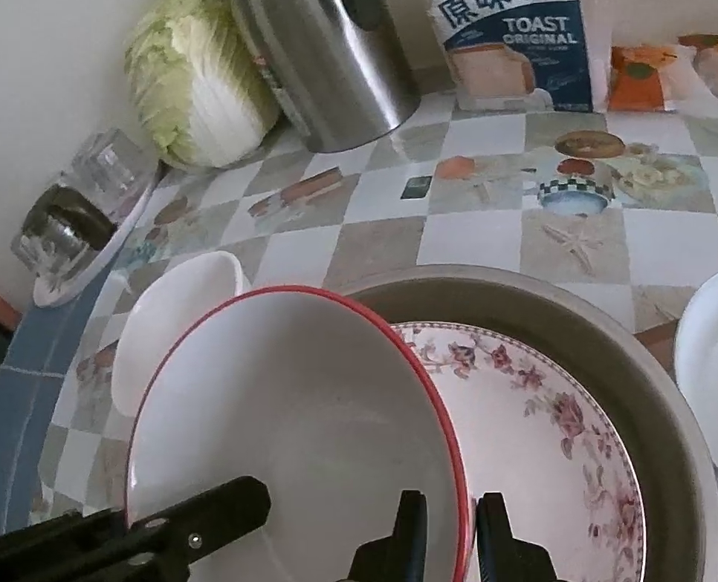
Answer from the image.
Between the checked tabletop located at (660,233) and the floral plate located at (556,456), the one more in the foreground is the floral plate.
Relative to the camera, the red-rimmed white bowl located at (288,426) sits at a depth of 165 millimetres.
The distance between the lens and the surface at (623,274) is 233 millimetres.
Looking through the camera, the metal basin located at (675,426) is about 127 millimetres away.
